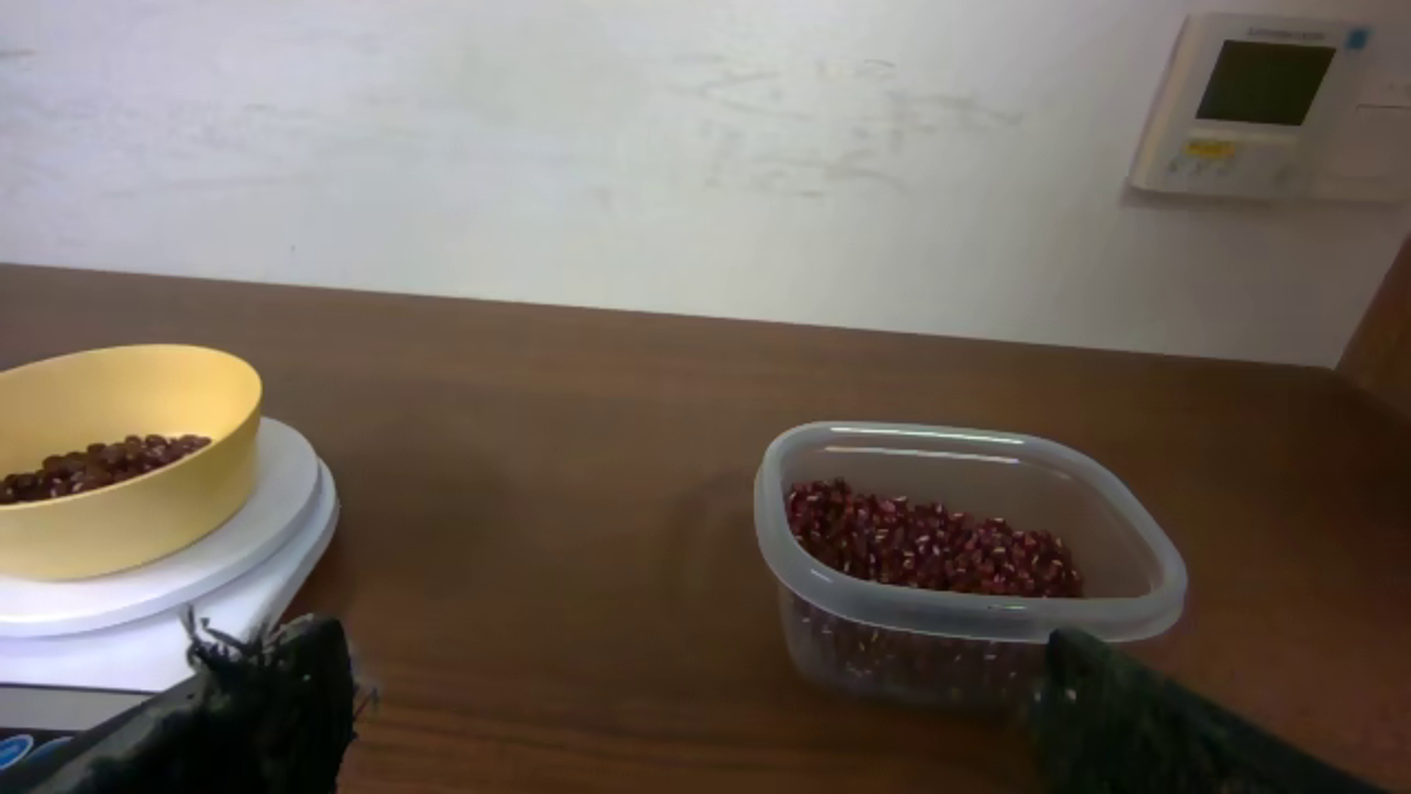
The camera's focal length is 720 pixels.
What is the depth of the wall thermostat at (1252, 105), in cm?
53.2
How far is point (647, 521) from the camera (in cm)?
38.5
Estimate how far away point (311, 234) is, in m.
0.604
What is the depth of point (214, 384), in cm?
33.1
